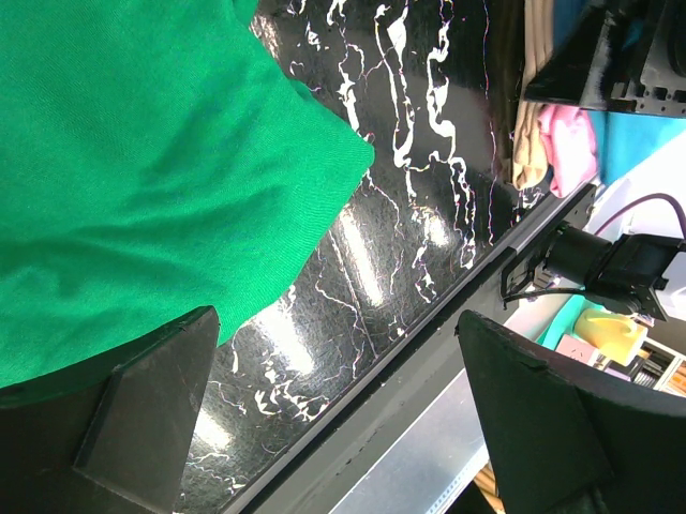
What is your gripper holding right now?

Nothing

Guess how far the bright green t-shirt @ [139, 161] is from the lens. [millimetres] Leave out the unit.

153

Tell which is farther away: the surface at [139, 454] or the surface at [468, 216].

surface at [468, 216]

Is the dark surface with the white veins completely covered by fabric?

No

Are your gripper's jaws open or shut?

Open

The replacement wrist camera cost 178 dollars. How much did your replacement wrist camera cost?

The replacement wrist camera cost 178 dollars.

